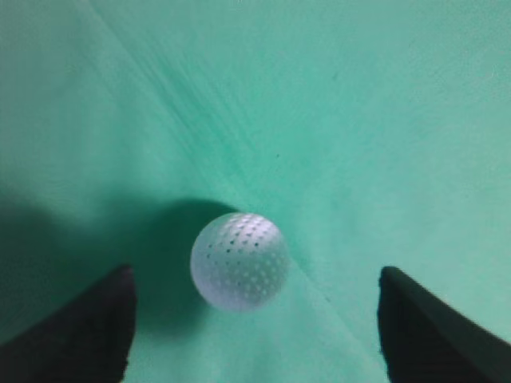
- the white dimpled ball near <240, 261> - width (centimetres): 4.0
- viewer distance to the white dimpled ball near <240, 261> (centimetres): 15.1
